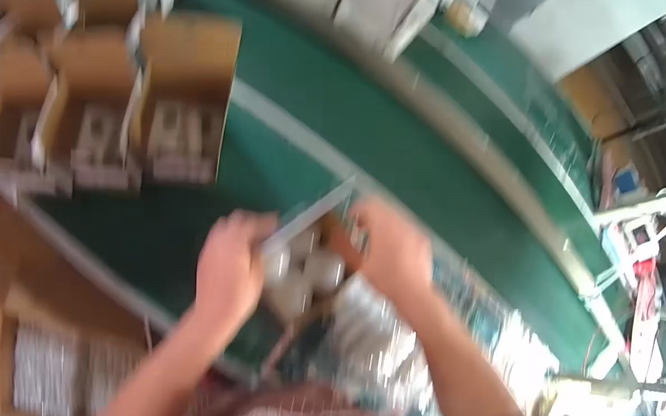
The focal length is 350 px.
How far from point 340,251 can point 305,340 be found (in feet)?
0.56

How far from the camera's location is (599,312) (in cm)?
81.6

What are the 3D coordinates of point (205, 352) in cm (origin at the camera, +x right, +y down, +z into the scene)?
(-12.6, 14.5, 30.8)

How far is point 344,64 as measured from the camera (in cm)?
68.3

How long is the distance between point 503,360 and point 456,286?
9.74 inches

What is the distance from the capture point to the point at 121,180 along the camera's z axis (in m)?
0.45

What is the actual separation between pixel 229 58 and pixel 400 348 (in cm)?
46.5

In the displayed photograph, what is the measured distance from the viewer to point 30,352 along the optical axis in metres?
0.65

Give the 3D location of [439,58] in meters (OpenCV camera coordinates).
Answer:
(0.298, -0.410, 0.852)

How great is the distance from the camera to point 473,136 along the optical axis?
0.72 meters

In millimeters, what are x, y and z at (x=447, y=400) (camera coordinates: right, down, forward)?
(138, 211, 333)

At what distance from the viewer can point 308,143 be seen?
654mm

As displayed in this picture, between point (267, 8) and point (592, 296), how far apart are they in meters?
1.17

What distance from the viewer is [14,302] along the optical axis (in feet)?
2.19

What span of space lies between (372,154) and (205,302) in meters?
0.49

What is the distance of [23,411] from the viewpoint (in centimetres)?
56.9

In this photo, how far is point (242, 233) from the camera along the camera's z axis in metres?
0.36
